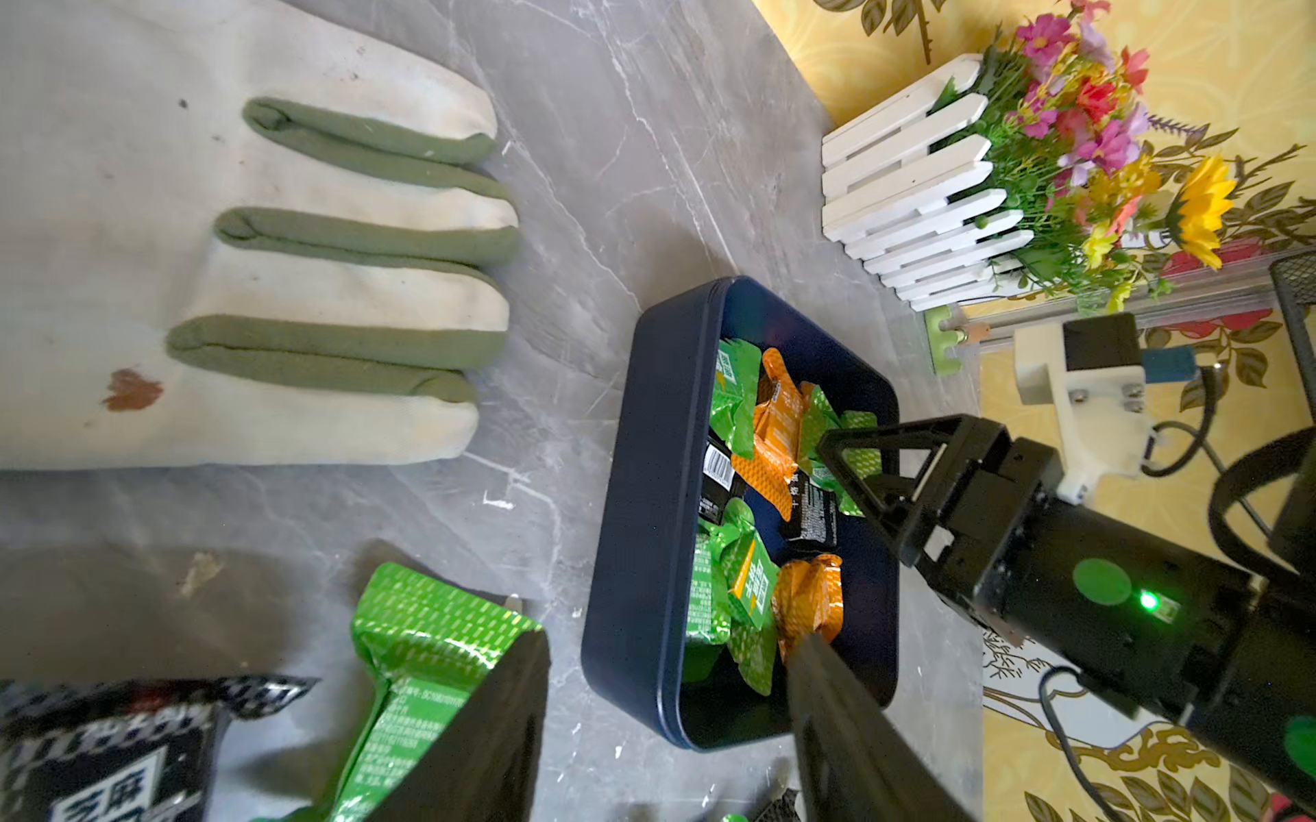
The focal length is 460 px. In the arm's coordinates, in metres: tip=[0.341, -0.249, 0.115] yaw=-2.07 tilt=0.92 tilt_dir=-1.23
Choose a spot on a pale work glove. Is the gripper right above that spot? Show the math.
Pale work glove: at (286, 249)
Spot straight below the gripper: (471, 577)
Gap right in the picture: about -0.067 m
Gap up in the picture: about 0.101 m
Picture right, in the arm's axes = (cos(yaw), sin(yaw)) = (cos(-2.07), sin(-2.07)) = (-0.479, -0.878)
Picture up, in the arm's axes = (-sin(yaw), cos(yaw)) = (0.878, -0.479)
Move = gap right * picture right + gap up * picture up = -0.067 * (-0.479, -0.878) + 0.101 * (0.878, -0.479) = (0.121, 0.010) m
New position = tip + move = (0.341, -0.249) + (0.121, 0.010) = (0.462, -0.239) m
Distance to move = sqrt(0.121^2 + 0.010^2) = 0.121 m
Lined up (within 0.02 m)? 0.121 >= 0.02, so no
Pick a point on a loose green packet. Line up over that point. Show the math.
Loose green packet: at (427, 641)
Spot straight below the gripper: (471, 577)
Gap right in the picture: about -0.015 m
Gap up in the picture: about -0.018 m
Picture right, in the arm's axes = (cos(yaw), sin(yaw)) = (cos(-2.07), sin(-2.07)) = (-0.479, -0.878)
Picture up, in the arm's axes = (-sin(yaw), cos(yaw)) = (0.878, -0.479)
Move = gap right * picture right + gap up * picture up = -0.015 * (-0.479, -0.878) + (-0.018) * (0.878, -0.479) = (-0.009, 0.022) m
New position = tip + move = (0.341, -0.249) + (-0.009, 0.022) = (0.332, -0.227) m
Distance to move = sqrt((-0.009)^2 + 0.022^2) = 0.024 m
Already lined up (within 0.02 m)? 0.024 >= 0.02, so no
